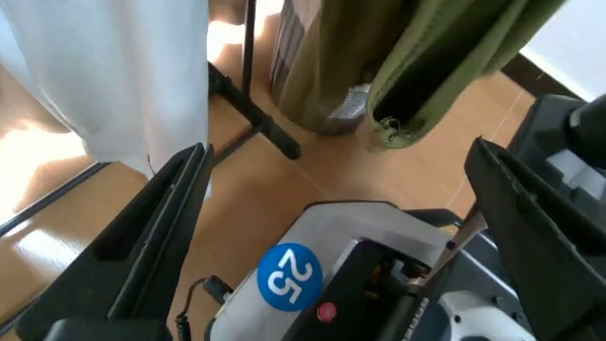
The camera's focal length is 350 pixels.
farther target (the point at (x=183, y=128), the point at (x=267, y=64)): the point at (x=267, y=64)
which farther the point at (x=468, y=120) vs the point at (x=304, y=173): the point at (x=468, y=120)
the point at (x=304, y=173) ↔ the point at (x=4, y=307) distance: 65.0 cm
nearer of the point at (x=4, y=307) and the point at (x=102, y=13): the point at (x=102, y=13)
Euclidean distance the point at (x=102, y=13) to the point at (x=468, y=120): 105.5 cm
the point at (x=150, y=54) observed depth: 30.0 cm
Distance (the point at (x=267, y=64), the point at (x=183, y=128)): 63.8 cm
